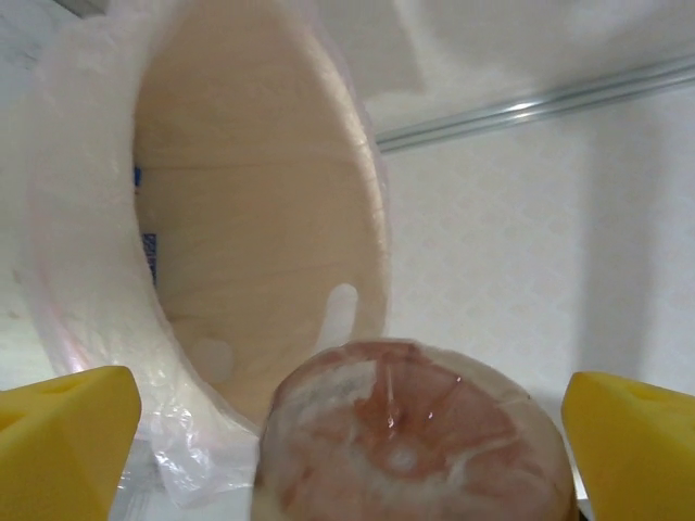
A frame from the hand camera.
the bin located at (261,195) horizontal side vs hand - left
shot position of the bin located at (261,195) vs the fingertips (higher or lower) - higher
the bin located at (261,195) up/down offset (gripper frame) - down: 7.6cm
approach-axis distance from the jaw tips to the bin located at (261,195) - 31.5cm
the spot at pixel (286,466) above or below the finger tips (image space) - below
